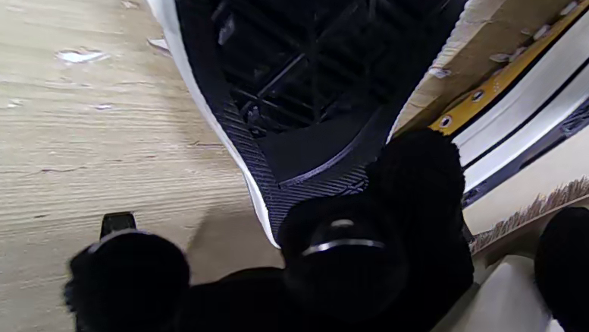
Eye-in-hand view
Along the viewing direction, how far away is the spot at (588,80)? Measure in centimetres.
Approx. 19.6 cm

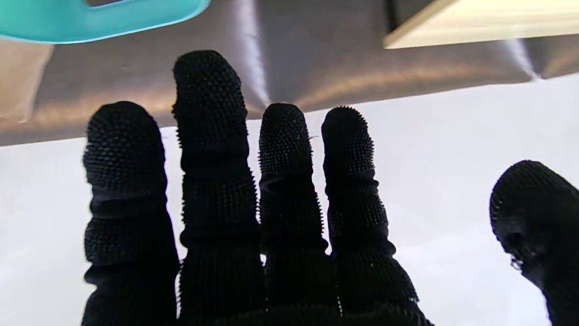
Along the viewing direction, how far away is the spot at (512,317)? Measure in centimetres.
Approx. 44.7 cm

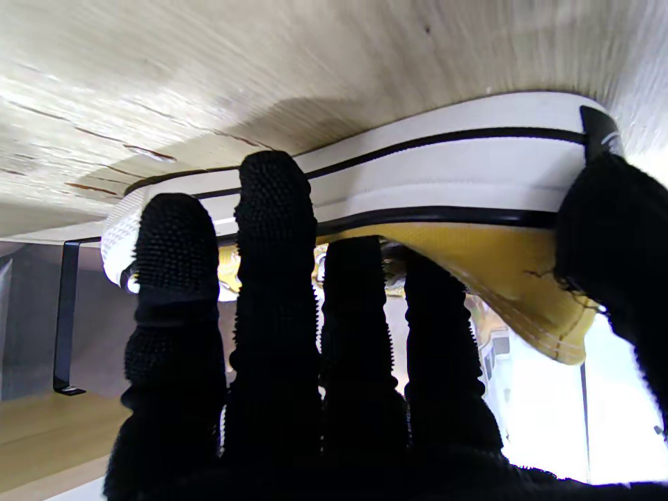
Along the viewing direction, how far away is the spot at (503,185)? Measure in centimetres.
Approx. 9.3 cm

